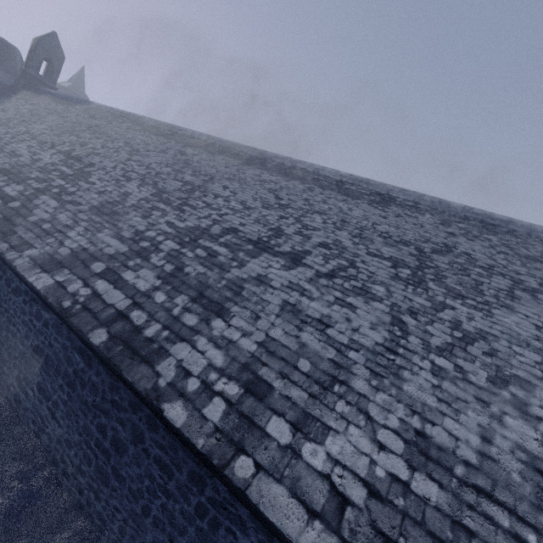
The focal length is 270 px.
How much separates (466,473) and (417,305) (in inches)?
106

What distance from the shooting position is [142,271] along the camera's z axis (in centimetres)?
586

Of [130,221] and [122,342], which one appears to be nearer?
[122,342]

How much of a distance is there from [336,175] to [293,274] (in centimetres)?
565

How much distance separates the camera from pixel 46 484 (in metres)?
4.70

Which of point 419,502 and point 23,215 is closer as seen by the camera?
point 419,502

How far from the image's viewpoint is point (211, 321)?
16.1 feet

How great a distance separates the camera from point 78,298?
5266 millimetres

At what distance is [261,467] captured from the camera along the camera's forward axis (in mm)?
3332

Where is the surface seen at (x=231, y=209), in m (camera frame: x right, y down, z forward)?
(-1.20, -1.85, 8.07)

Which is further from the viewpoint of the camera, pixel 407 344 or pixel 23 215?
pixel 23 215

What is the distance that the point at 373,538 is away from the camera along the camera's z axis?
2.89 m

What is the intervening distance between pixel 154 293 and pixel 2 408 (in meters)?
3.78

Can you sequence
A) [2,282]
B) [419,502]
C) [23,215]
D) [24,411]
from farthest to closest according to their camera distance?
[23,215] > [2,282] > [24,411] > [419,502]

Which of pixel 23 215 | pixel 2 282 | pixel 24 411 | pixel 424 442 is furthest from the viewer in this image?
pixel 23 215

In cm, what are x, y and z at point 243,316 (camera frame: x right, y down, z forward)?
(-52, 84, 500)

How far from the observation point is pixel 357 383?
4113 mm

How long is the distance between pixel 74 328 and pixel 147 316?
123 centimetres

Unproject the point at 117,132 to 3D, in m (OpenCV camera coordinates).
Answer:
(-7.48, -6.73, 13.18)

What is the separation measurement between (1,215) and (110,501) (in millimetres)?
7736

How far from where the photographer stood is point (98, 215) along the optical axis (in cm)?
757

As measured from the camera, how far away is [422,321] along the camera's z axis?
4973 millimetres

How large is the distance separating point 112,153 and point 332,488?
42.6ft
